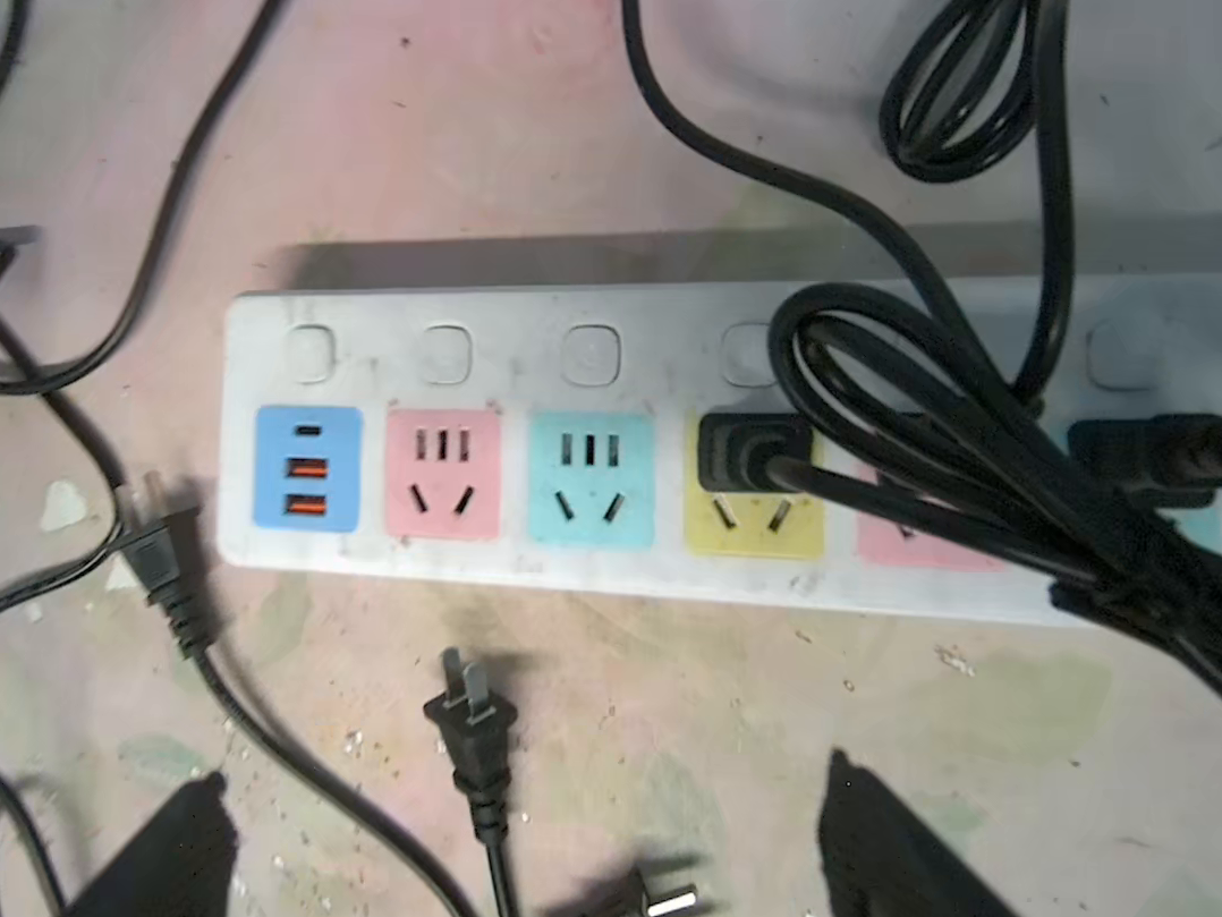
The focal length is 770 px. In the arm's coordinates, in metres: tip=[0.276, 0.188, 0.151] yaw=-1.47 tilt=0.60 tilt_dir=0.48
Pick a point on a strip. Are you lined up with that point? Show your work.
Strip: pixel (517, 374)
Where the gripper would land if lowered vertically: (626, 593)
Gap right in the picture ~ -0.026 m
Gap up in the picture ~ 0.059 m
Picture right, in the arm's axes = (cos(yaw), sin(yaw)) = (cos(-1.47), sin(-1.47)) = (0.101, -0.995)
Picture up, in the arm's axes = (-sin(yaw), cos(yaw)) = (0.995, 0.101)
Move = gap right * picture right + gap up * picture up = -0.026 * (0.101, -0.995) + 0.059 * (0.995, 0.101) = (0.056, 0.032) m
Goal = tip + move = (0.276, 0.188) + (0.056, 0.032) = (0.332, 0.220) m
Distance to move = sqrt(0.056**2 + 0.032**2) = 0.064 m
Lined up (within 0.02 m)? 0.064 >= 0.02, so no
